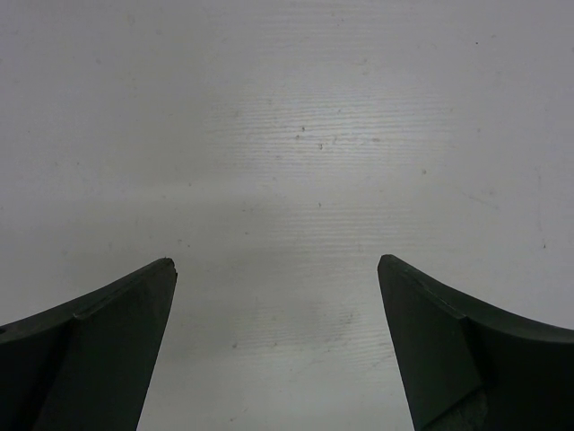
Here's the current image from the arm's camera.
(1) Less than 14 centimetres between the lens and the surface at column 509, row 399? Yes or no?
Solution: Yes
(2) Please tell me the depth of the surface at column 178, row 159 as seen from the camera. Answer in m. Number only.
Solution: 0.262
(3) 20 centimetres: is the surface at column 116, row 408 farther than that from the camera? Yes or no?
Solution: No
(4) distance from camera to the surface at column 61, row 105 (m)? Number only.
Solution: 0.251
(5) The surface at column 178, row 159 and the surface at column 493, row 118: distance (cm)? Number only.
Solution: 24.7
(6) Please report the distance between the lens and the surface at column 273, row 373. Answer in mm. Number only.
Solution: 286
